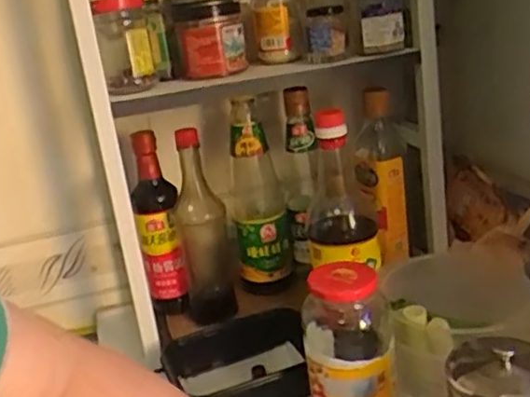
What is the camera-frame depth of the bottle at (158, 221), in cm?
83.8
